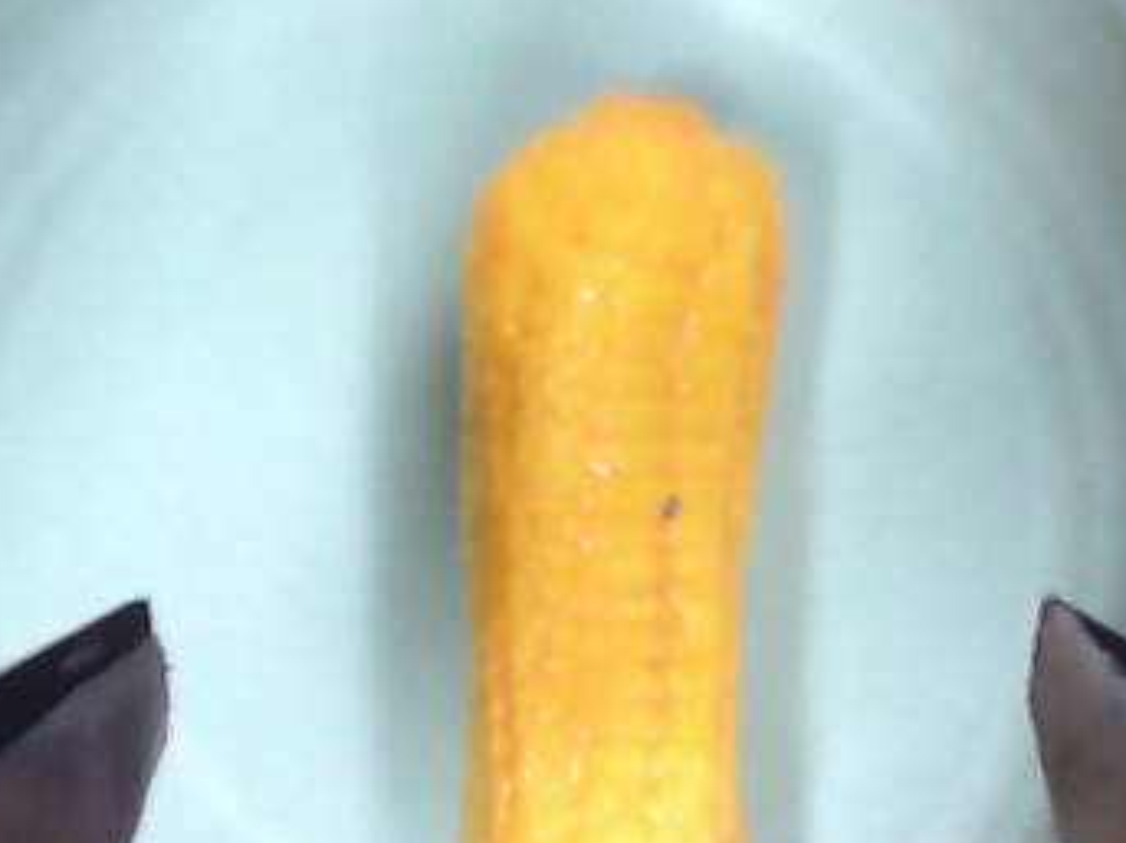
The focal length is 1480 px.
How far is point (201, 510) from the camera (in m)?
0.204
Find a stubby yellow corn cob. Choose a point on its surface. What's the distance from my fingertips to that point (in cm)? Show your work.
Where the fingertips would meet: pixel (602, 638), depth ~ 13.4 cm
Stubby yellow corn cob: pixel (625, 244), depth ~ 17.1 cm
Ahead = object depth - fingertip depth = 17.1 - 13.4 = 3.7 cm
Right of the fingertips ~ 0.3 cm
Down from the fingertips ~ -3.9 cm
Total distance = sqrt(ahead**2 + right**2 + down**2) = sqrt(3.7**2 + 0.3**2 + (-3.9)**2) = 5.4 cm
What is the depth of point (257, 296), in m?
0.206
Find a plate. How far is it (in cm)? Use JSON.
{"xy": [70, 323], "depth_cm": 20.4}
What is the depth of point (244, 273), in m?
0.206
